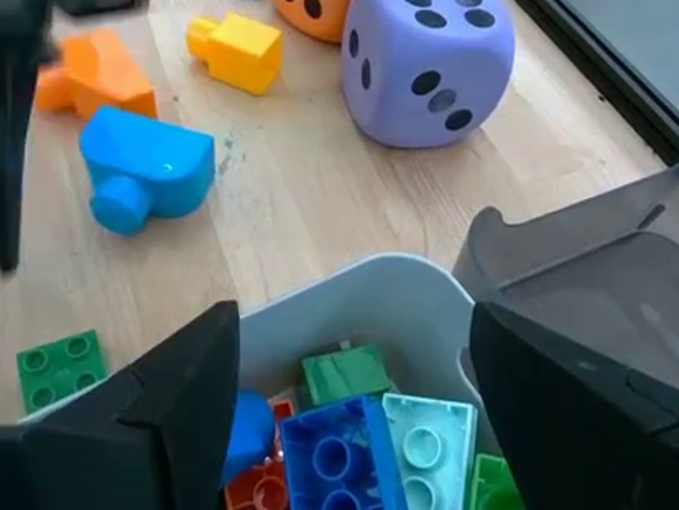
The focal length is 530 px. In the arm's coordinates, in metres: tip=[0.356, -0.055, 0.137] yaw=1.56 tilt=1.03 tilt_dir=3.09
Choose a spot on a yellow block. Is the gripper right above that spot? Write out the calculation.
Yellow block: pixel (234, 43)
Spot straight below the gripper: (321, 440)
Error right in the picture ~ -0.050 m
Error up in the picture ~ 0.232 m
Picture right, in the arm's axes = (cos(yaw), sin(yaw)) = (cos(1.56), sin(1.56)) = (0.011, 1.000)
Picture up, in the arm's axes = (-sin(yaw), cos(yaw)) = (-1.000, 0.011)
Move = error right * picture right + error up * picture up = -0.050 * (0.011, 1.000) + 0.232 * (-1.000, 0.011) = (-0.233, -0.047) m
Goal = tip + move = (0.356, -0.055) + (-0.233, -0.047) = (0.123, -0.102) m
Distance to move = sqrt((-0.233)**2 + (-0.047)**2) = 0.238 m
Lined up (within 0.02 m)? 0.238 >= 0.02, so no
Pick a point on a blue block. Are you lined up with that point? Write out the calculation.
Blue block: pixel (150, 158)
Spot straight below the gripper: (321, 440)
Error right in the picture ~ -0.081 m
Error up in the picture ~ 0.135 m
Picture right, in the arm's axes = (cos(yaw), sin(yaw)) = (cos(1.56), sin(1.56)) = (0.011, 1.000)
Picture up, in the arm's axes = (-sin(yaw), cos(yaw)) = (-1.000, 0.011)
Move = error right * picture right + error up * picture up = -0.081 * (0.011, 1.000) + 0.135 * (-1.000, 0.011) = (-0.136, -0.080) m
Goal = tip + move = (0.356, -0.055) + (-0.136, -0.080) = (0.220, -0.135) m
Distance to move = sqrt((-0.136)**2 + (-0.080)**2) = 0.158 m
Lined up (within 0.02 m)? 0.158 >= 0.02, so no
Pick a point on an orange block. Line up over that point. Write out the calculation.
Orange block: pixel (99, 79)
Spot straight below the gripper: (321, 440)
Error right in the picture ~ -0.119 m
Error up in the picture ~ 0.190 m
Picture right, in the arm's axes = (cos(yaw), sin(yaw)) = (cos(1.56), sin(1.56)) = (0.011, 1.000)
Picture up, in the arm's axes = (-sin(yaw), cos(yaw)) = (-1.000, 0.011)
Move = error right * picture right + error up * picture up = -0.119 * (0.011, 1.000) + 0.190 * (-1.000, 0.011) = (-0.191, -0.117) m
Goal = tip + move = (0.356, -0.055) + (-0.191, -0.117) = (0.165, -0.172) m
Distance to move = sqrt((-0.191)**2 + (-0.117)**2) = 0.224 m
Lined up already (within 0.02 m)? 0.224 >= 0.02, so no
